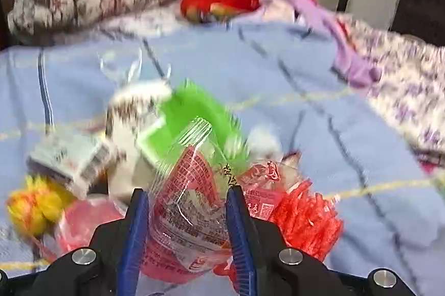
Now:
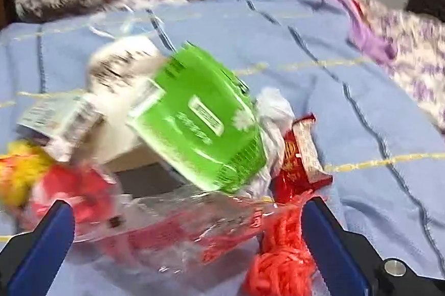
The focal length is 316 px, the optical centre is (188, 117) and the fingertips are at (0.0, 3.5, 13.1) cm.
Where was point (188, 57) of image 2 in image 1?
[189, 96]
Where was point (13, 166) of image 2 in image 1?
[33, 202]
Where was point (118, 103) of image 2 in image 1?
[130, 145]
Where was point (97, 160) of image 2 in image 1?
[112, 196]
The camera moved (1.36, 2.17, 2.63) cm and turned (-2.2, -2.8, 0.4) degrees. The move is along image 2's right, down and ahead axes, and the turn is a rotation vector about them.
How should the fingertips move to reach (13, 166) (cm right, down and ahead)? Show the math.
Match in image 1: (33, 202)
Lens distortion: large, but it mostly cancels out here
With the camera's turn undone = (33, 202) rotated by (2.2, 2.8, -0.4) degrees = (54, 188)
Disparity in x = 54 - 13 = 41 px
Pixels from centre = 54 - 188 = -134 px
Depth = (focal length · move right - pixels from centre · move ahead) / disparity = (316 · 1.36 - (-134) · 2.63) / 41 = (429.76 - (-352.42)) / 41 = 782.18 / 41 = 19.1 cm
Right of the camera ≈ -12.1 cm
Down from the camera ≈ 3.4 cm
From the fingertips = (right, down, depth) - fingertips = (-12.1, 3.4, 19.1) - (0.0, 3.5, 13.1) = (-12.1, -0.1, 6.0) cm
Between the fingers? no
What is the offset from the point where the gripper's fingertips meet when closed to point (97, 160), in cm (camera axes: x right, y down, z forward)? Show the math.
Match in image 1: (112, 196)
Lens distortion: small
With the camera's turn undone = (112, 196) rotated by (2.2, 2.8, -0.4) degrees = (129, 183)
Disparity in x = 129 - 97 = 32 px
Pixels from centre = 129 - 188 = -59 px
Depth = (focal length · move right - pixels from centre · move ahead) / disparity = (316 · 1.36 - (-59) · 2.63) / 32 = (429.76 - (-155.17)) / 32 = 584.93 / 32 = 18.3 cm
Right of the camera ≈ -5.5 cm
Down from the camera ≈ 2.6 cm
From the fingertips = (right, down, depth) - fingertips = (-5.5, 2.6, 18.3) - (0.0, 3.5, 13.1) = (-5.5, -0.9, 5.2) cm
Between the fingers? no
